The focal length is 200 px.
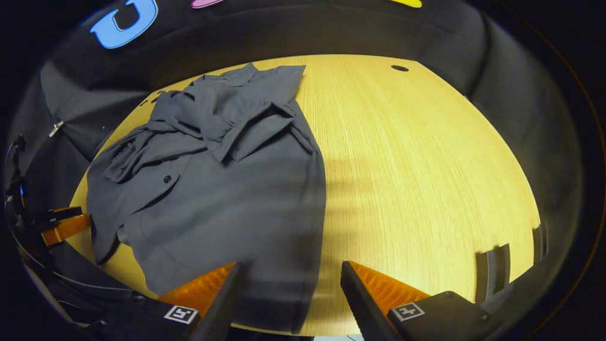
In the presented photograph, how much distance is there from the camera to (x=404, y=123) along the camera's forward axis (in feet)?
0.934

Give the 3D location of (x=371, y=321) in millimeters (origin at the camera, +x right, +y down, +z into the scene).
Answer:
(37, 83, 64)

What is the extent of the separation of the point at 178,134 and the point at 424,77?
0.637 m

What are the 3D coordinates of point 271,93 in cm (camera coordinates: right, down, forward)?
(-5.7, -16.7, 34.6)

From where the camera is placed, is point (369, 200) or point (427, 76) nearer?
point (369, 200)

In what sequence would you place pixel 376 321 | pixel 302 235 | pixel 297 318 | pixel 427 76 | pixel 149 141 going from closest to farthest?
pixel 376 321, pixel 297 318, pixel 302 235, pixel 149 141, pixel 427 76

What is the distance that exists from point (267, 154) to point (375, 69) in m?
0.434

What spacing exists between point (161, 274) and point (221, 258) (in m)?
0.088

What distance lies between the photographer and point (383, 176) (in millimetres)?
222

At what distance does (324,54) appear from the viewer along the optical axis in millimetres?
554

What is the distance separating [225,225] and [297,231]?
78mm

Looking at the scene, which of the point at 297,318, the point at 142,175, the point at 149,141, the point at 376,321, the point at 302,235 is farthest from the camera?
the point at 149,141

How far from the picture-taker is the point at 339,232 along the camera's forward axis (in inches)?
7.24

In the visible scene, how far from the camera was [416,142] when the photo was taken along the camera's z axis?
255 mm

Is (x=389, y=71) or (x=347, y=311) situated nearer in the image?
(x=347, y=311)

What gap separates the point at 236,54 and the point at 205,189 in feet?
1.871

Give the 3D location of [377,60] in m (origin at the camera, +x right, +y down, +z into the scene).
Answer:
(0.247, -0.408, 0.507)

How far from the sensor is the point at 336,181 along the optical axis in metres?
0.225

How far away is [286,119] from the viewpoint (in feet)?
0.867

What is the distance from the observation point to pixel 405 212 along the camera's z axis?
18.9 cm

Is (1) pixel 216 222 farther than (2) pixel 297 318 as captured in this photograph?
Yes

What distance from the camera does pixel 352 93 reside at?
0.356 meters

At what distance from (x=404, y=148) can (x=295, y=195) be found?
170 millimetres
